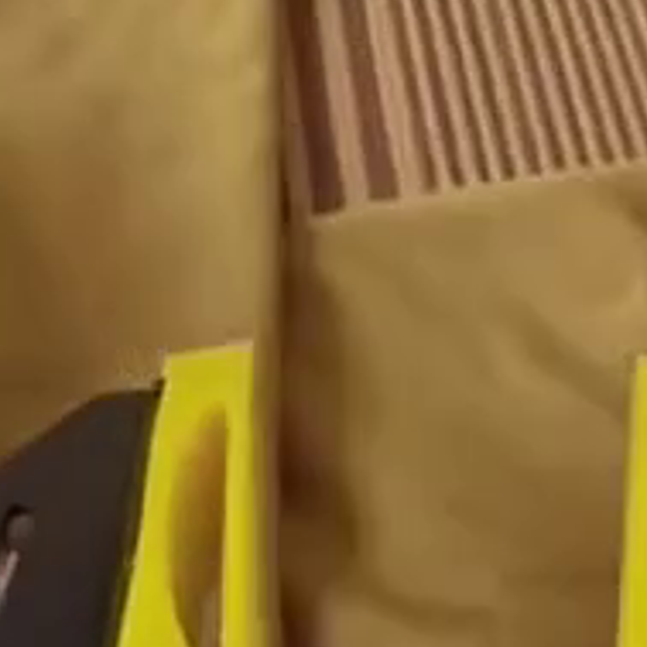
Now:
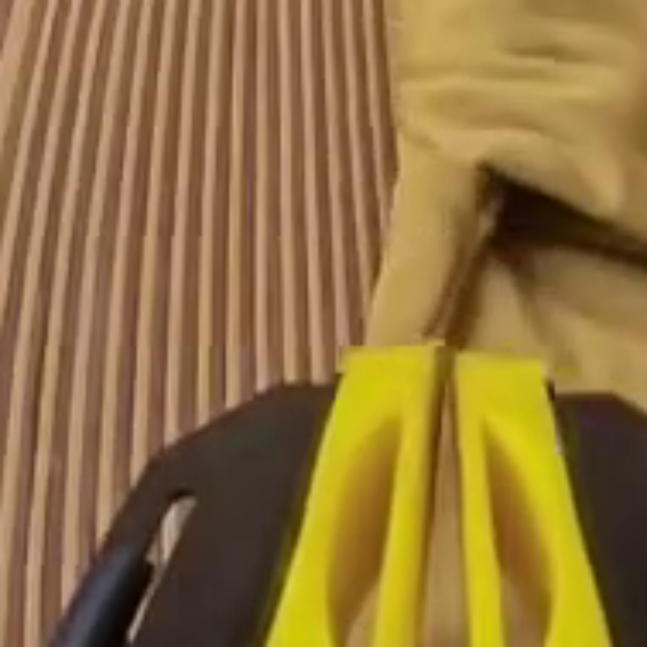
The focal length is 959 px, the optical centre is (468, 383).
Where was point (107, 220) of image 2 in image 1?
out of view
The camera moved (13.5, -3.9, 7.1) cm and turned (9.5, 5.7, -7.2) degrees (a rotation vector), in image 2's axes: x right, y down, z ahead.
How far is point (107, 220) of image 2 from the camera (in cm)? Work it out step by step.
In image 1: out of view, so can't triangulate
Depth by eye ≈ 38.4 cm
